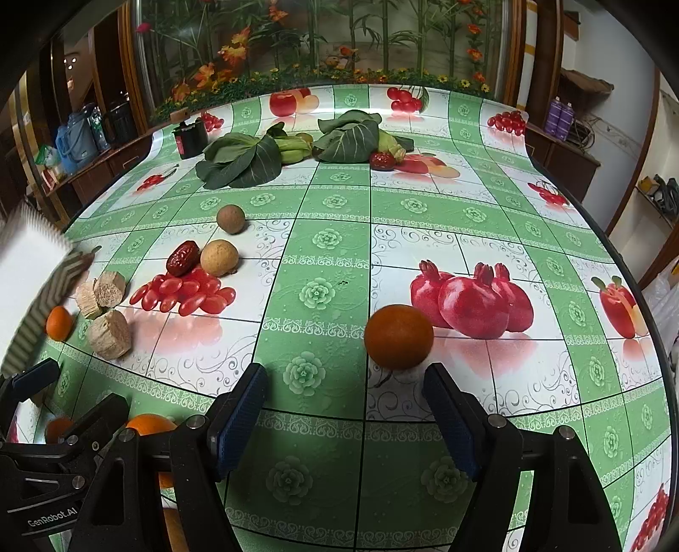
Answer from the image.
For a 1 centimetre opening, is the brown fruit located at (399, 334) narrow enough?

no

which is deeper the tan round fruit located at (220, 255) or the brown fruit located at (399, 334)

the tan round fruit

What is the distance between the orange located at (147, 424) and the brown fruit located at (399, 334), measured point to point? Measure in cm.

11.4 centimetres

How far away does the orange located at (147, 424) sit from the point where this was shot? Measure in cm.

7.7 centimetres

